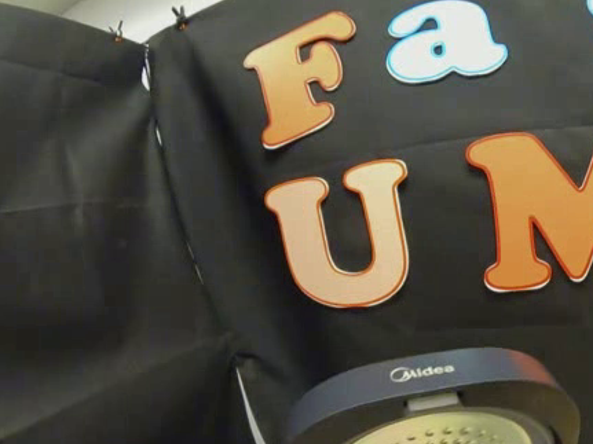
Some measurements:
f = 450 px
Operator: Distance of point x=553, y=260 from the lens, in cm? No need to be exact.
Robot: It's roughly 65 centimeters from the lens.
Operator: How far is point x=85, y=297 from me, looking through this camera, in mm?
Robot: Maybe 778 millimeters.
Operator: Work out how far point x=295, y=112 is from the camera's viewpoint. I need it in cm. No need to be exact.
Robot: 95 centimeters.
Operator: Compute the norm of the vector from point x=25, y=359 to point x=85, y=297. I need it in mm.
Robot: Just about 195 millimeters.
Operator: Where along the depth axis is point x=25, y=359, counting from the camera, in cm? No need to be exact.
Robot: Somewhere near 61 centimeters.
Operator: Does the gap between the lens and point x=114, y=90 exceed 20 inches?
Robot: yes
